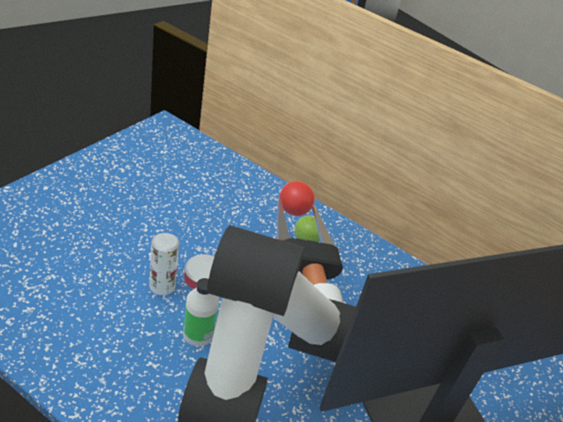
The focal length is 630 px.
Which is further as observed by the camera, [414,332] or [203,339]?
[203,339]

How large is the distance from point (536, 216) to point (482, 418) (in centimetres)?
53.3

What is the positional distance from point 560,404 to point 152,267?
34.45 inches

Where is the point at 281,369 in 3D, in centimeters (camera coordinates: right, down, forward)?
(0.1, 30.8, 122.8)

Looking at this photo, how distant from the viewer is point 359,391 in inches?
39.73

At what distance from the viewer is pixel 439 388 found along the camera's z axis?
1.093 meters

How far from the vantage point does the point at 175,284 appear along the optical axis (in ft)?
4.358

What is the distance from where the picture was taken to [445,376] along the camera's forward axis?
1072 millimetres

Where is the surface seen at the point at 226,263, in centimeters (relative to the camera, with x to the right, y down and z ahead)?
(-7.5, 7.2, 87.3)

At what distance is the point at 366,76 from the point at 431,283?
856 millimetres

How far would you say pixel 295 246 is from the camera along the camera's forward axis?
90.5cm

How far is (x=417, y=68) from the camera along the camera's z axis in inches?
59.26

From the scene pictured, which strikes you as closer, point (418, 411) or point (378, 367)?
point (378, 367)

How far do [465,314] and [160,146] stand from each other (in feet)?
3.346

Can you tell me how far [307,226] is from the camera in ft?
4.811

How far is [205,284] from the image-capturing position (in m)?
1.168

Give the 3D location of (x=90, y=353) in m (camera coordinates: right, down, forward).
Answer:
(-0.353, 0.265, 1.188)

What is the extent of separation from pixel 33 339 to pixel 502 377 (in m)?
0.930

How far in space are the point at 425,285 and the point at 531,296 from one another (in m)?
0.240

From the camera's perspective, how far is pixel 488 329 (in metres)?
1.011
